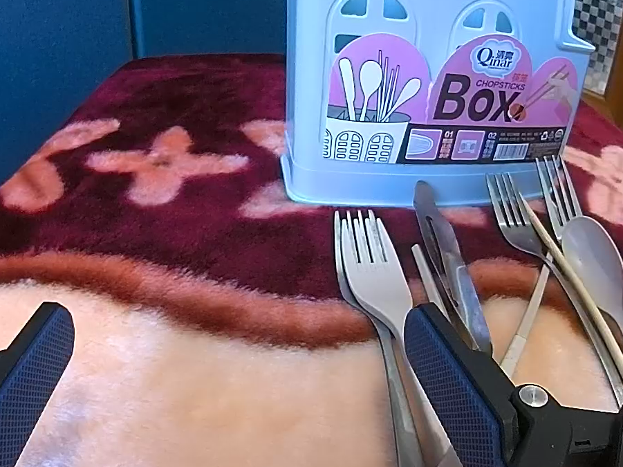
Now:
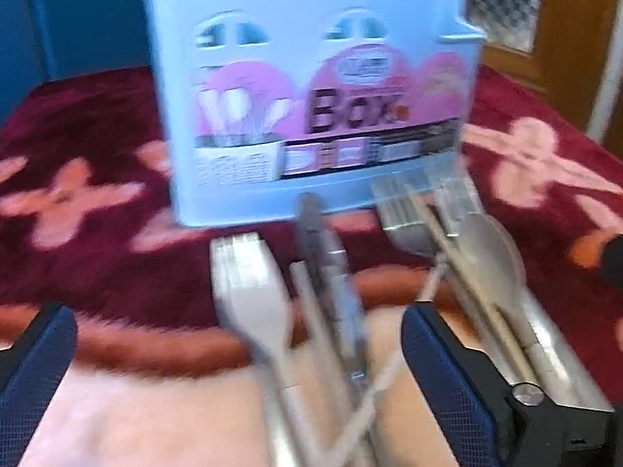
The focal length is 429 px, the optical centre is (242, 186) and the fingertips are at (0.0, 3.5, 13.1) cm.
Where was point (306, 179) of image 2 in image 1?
[424, 167]
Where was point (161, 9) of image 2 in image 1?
out of view
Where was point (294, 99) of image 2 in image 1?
[426, 81]
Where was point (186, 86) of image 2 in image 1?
[323, 53]
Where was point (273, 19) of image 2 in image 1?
out of view
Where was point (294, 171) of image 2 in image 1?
[414, 157]
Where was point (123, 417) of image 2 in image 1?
[224, 385]
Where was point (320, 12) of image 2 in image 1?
out of view
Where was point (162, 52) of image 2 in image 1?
[300, 16]
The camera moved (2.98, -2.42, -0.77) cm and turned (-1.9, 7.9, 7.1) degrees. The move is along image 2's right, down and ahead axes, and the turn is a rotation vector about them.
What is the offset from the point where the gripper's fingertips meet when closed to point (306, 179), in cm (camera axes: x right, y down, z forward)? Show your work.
Match in image 1: (424, 167)
Lens distortion: too large to triangulate
Depth ≈ 23.6 cm
Right of the camera = (x - centre x) * depth / focal length = (306 - 242) * 23.6 / 429 = 3.5 cm
Down from the camera = (y - centre y) * depth / focal length = (179 - 186) * 23.6 / 429 = -0.4 cm
Offset = (right, down, depth) - fingertips = (3.5, -0.4, 23.6) - (0.0, 3.5, 13.1) = (3.5, -3.9, 10.5) cm
Between the fingers? no
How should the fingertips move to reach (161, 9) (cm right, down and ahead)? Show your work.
Match in image 1: out of view, so can't triangulate
Depth ≈ 17.9 cm
Right of the camera ≈ -3.7 cm
Down from the camera ≈ -8.0 cm
Offset = (right, down, depth) - fingertips = (-3.7, -8.0, 17.9) - (0.0, 3.5, 13.1) = (-3.7, -11.5, 4.8) cm
Between the fingers? no
